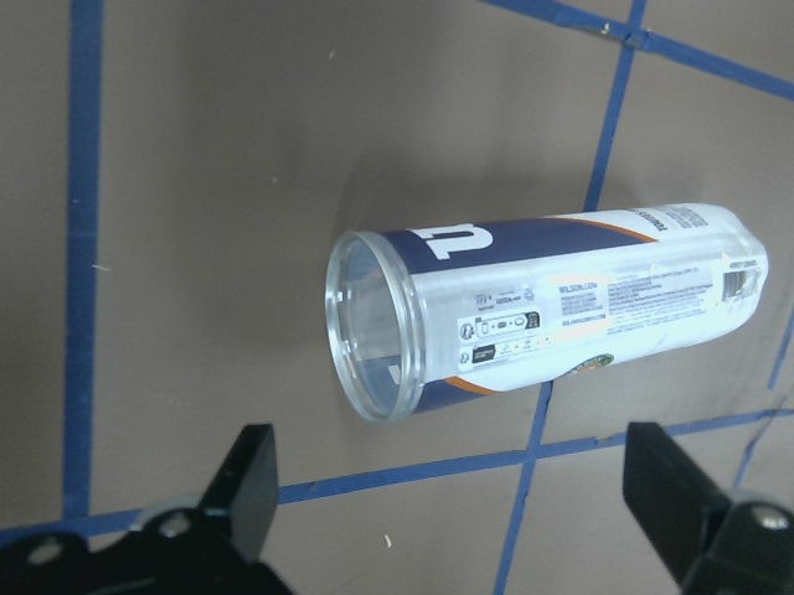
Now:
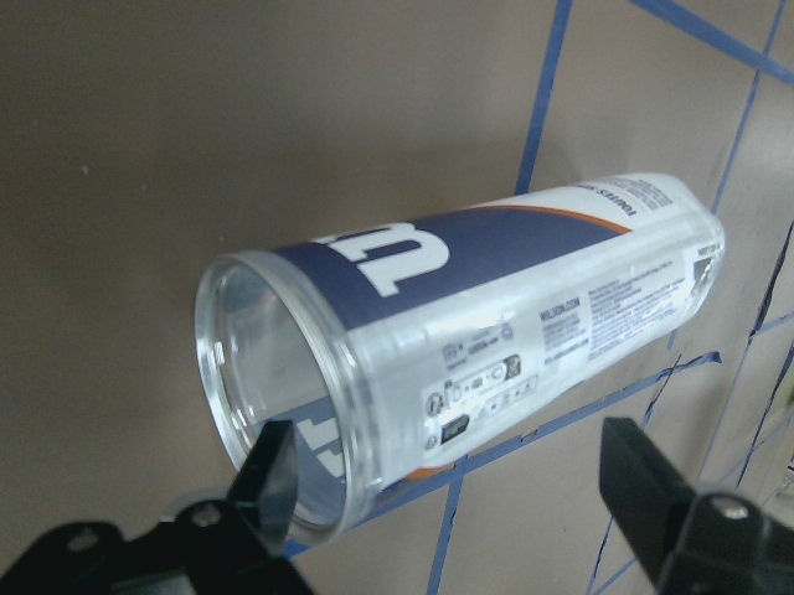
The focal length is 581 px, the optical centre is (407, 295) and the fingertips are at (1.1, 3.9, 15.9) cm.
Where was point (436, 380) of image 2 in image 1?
[469, 315]
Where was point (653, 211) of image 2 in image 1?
[684, 229]
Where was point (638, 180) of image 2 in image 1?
[681, 207]
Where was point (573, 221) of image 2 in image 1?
[603, 230]
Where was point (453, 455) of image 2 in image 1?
[485, 377]
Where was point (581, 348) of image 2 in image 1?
[598, 321]
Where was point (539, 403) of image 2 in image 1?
[561, 361]
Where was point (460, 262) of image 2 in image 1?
[500, 246]
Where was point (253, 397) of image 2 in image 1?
[358, 333]
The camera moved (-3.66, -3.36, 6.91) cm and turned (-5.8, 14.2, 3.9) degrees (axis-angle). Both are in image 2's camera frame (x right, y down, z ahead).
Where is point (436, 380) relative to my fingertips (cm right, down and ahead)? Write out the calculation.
Match in image 1: (469, 315)
Lens distortion: small
With the camera's turn undone = (469, 315) rotated by (5.8, -14.2, -3.9) degrees = (323, 256)
Parallax in y = 256 - 380 = -124 px
Pixels from centre = 256 - 295 = -39 px
Depth = (focal length · move down - pixels from centre · move ahead) / parallax = (581 · (-3.36) - (-39) · 6.91) / (-124) = (-1952.16 - (-269.49)) / (-124) = -1682.67 / (-124) = 13.6 cm
Right of the camera = (x - centre x) · depth / focal length = (436 - 407) · 13.6 / 581 = 0.7 cm
Down from the camera = (y - centre y) · depth / focal length = (380 - 295) · 13.6 / 581 = 2.0 cm
From the fingertips = (right, down, depth) - fingertips = (0.7, 2.0, 13.6) - (1.1, 3.9, 15.9) = (-0.4, -1.9, -2.3) cm
Would the fingertips close on that exact spot? no
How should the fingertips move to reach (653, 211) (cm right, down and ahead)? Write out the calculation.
Match in image 1: (684, 229)
Lens distortion: small
With the camera's turn undone = (684, 229) rotated by (5.8, -14.2, -3.9) degrees = (520, 163)
Parallax in x = 520 - 653 = -133 px
Pixels from centre = 520 - 407 = 113 px
Depth = (focal length · move right - pixels from centre · move ahead) / parallax = (581 · (-3.66) - 113 · 6.91) / (-133) = (-2126.46 - 780.83) / (-133) = -2907.29 / (-133) = 21.9 cm
Right of the camera = (x - centre x) · depth / focal length = (653 - 407) · 21.9 / 581 = 9.3 cm
Down from the camera = (y - centre y) · depth / focal length = (211 - 295) · 21.9 / 581 = -3.2 cm
From the fingertips = (right, down, depth) - fingertips = (9.3, -3.2, 21.9) - (1.1, 3.9, 15.9) = (8.2, -7.1, 6.0) cm
Would the fingertips close on that exact spot? no
